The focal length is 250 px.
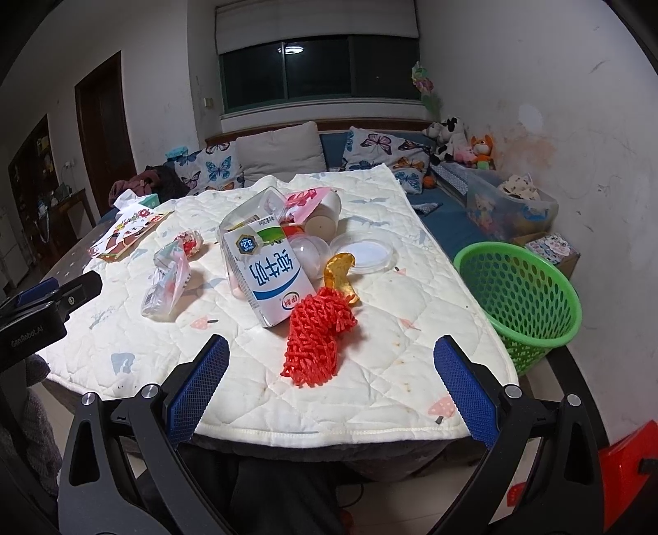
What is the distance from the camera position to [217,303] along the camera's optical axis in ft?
1.024

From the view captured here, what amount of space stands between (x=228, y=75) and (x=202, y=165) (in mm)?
1310

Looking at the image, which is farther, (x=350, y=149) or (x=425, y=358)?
(x=350, y=149)

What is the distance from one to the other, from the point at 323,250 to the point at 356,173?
465mm

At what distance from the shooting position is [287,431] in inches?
6.96

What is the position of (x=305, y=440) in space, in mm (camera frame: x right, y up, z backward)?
(-21, -143, -171)

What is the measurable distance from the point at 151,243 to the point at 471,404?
0.639 meters

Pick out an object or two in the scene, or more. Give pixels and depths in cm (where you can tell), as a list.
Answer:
- milk carton (267,276): 25.3 cm
- clear lid (364,253)
- red foam net (319,342)
- green basket (522,296): 44.0 cm

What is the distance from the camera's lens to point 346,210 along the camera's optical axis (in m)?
0.523

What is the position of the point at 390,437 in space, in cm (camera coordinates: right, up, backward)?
(4.7, -13.6, -16.3)

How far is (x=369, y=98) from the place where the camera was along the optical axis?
207.1cm

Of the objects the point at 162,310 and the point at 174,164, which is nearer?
the point at 162,310

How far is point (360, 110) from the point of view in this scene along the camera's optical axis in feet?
6.883

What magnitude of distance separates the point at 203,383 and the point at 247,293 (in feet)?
0.591

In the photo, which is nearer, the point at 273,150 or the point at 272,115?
the point at 273,150

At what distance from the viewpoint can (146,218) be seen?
596mm

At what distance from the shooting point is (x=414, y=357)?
0.228 meters

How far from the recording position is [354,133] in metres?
1.571
